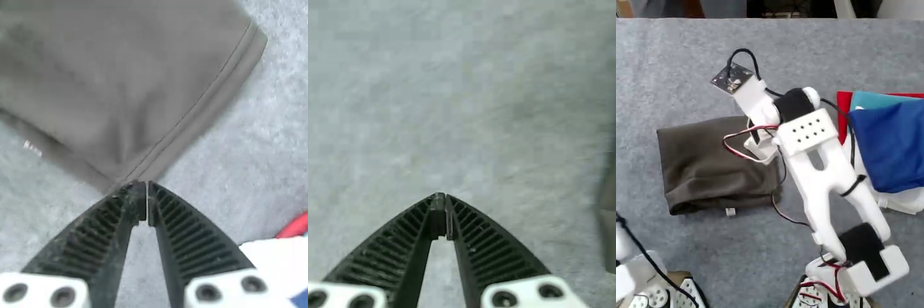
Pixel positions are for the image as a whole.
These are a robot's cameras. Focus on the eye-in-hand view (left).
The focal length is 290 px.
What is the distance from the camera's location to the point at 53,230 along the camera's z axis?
23.9cm

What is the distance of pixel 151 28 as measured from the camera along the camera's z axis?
0.199 meters

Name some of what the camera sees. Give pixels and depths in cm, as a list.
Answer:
- brown shirt [109, 83]: 20.8 cm

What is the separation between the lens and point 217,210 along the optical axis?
23.6 centimetres

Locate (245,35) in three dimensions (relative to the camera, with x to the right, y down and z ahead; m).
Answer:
(0.064, -0.083, 0.201)

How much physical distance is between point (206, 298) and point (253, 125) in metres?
0.165

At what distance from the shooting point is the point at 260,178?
23.0 cm

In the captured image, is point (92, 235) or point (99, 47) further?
point (99, 47)

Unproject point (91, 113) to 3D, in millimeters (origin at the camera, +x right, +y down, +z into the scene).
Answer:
(-45, -29, 213)

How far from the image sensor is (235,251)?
9.0 centimetres

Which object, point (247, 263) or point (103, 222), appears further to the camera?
point (103, 222)

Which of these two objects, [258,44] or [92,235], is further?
[258,44]

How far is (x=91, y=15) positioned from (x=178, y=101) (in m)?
0.082

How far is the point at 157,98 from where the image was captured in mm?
211

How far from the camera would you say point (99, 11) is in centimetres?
19.5

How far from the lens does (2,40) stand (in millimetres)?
199

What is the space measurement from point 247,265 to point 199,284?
0.017 meters
